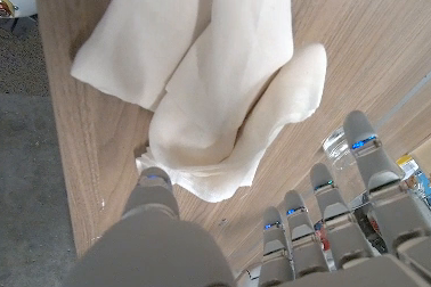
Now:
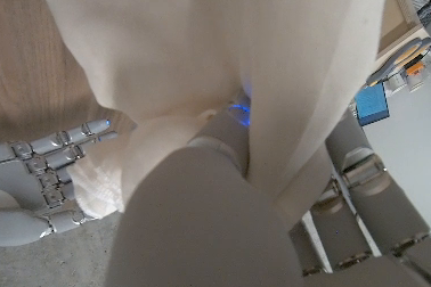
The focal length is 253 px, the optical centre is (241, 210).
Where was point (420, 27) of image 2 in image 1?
out of view
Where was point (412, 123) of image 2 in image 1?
out of view
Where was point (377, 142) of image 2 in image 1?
out of view
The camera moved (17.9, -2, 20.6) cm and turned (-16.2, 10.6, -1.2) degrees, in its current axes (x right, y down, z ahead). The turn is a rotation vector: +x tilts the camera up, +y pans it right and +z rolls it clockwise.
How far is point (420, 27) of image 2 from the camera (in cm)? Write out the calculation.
Match in image 1: out of view, so can't triangulate
Estimated depth ≈ 41.3 cm
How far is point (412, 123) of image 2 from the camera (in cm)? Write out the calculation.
Match in image 1: out of view, so can't triangulate
Estimated depth ≈ 180.2 cm
